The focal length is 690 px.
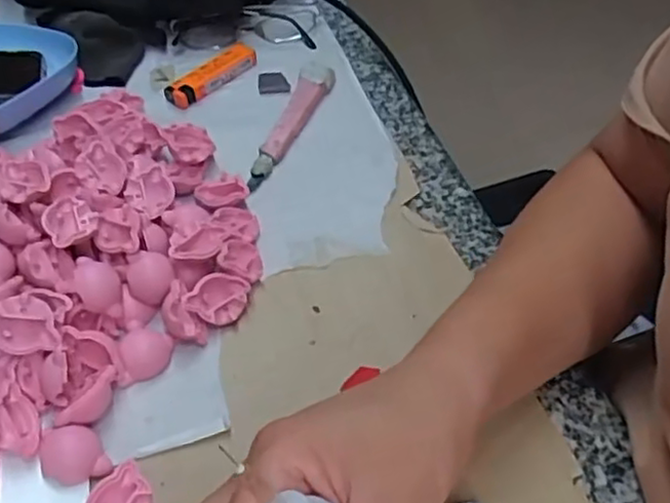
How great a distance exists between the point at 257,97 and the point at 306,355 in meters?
0.240

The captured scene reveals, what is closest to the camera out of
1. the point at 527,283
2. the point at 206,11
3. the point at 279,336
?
the point at 527,283

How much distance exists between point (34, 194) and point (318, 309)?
6.82 inches

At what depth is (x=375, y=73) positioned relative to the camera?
0.555 metres

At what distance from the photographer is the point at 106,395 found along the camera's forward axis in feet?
1.146

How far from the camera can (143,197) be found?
0.421m

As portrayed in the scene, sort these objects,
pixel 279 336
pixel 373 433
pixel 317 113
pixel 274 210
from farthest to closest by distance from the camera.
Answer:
pixel 317 113 > pixel 274 210 > pixel 279 336 > pixel 373 433

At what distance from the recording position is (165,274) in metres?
0.395

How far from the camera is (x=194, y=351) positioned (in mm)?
380

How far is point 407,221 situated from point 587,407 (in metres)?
0.156

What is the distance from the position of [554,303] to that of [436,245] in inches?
4.95

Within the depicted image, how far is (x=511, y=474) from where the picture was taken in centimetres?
33.2

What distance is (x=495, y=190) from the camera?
4.348 ft

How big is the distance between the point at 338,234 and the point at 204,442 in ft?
0.506

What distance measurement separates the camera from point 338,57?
56.8 centimetres

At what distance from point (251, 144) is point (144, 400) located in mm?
216

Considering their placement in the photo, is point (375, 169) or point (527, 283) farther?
point (375, 169)

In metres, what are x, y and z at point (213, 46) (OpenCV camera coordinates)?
(-0.103, -0.174, 0.586)

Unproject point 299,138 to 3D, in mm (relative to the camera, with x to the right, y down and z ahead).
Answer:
(-26, -81, 495)

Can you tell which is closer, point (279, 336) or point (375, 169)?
point (279, 336)

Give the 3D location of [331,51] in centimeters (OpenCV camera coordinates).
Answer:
(-0.3, -16.6, 57.5)

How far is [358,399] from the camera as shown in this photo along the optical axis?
9.77 inches

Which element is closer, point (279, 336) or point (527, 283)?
point (527, 283)
